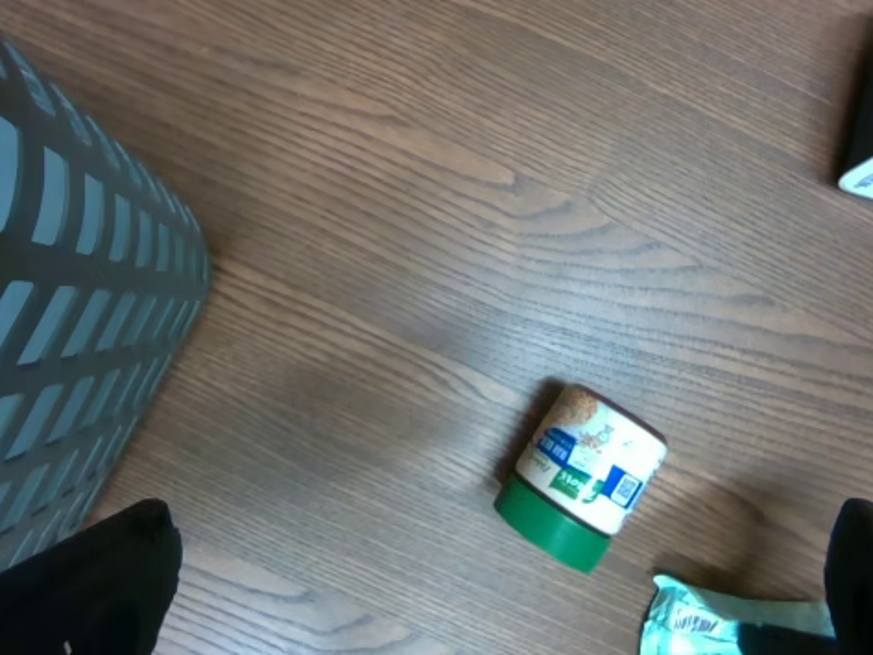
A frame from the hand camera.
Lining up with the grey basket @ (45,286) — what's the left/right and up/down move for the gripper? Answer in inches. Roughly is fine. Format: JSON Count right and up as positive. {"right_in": -4, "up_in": 0}
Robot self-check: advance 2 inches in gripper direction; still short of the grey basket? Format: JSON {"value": true}
